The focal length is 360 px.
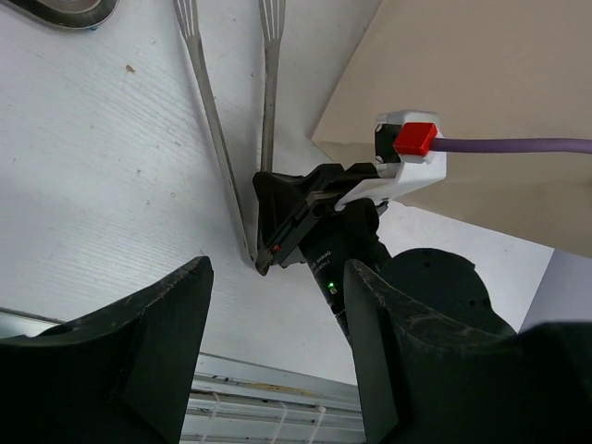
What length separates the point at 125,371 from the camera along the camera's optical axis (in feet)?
0.24

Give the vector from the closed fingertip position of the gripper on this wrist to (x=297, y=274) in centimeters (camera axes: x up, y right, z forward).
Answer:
(-3.9, 1.5, 26.6)

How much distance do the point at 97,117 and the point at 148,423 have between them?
26.0cm

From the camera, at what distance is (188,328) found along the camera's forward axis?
0.388 feet

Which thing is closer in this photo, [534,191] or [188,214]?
[534,191]

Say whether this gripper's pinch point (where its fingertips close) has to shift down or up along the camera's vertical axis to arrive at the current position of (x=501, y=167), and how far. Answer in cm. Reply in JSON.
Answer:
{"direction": "up", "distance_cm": 5.5}

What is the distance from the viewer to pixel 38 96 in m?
0.26

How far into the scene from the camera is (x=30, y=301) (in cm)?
28.3

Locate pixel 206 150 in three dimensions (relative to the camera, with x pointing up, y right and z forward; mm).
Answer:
(68, -75, 330)

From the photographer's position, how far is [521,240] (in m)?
0.68

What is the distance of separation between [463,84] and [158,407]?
0.27 meters

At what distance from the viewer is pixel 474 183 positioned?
0.900ft

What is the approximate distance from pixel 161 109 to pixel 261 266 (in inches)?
6.69

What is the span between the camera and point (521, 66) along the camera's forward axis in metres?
0.23

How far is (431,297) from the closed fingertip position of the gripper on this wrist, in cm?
7.8

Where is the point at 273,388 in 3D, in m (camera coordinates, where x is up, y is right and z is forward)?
(-0.198, -0.019, 0.439)

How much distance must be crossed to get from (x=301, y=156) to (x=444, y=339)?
331 millimetres

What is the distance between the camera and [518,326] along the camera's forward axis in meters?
0.75

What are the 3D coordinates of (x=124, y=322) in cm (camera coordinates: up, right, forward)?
(-2.2, -3.7, 8.1)

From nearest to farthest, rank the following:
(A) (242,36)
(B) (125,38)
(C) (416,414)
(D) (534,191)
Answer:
1. (C) (416,414)
2. (D) (534,191)
3. (B) (125,38)
4. (A) (242,36)

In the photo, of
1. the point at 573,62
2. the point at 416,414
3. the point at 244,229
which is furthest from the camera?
the point at 244,229

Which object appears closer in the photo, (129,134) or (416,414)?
(416,414)

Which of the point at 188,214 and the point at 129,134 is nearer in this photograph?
the point at 129,134

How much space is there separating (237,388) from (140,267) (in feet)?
0.62

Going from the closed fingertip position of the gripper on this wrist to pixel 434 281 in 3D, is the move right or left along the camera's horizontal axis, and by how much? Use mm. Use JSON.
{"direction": "right", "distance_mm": 76}

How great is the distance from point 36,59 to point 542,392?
32.6cm

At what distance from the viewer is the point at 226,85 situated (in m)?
0.33
